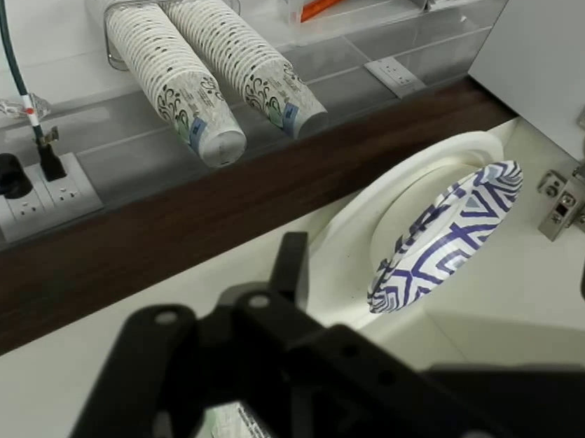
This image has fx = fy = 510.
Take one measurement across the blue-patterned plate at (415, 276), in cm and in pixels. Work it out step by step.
Physical size ≈ 14.5 cm
Edge pixels: (370, 310), (518, 163)
Apparent size = √((518 − 370)² + (310 − 163)²) = 209 px
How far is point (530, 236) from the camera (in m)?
0.433
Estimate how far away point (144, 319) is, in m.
0.106
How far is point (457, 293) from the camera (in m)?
0.562
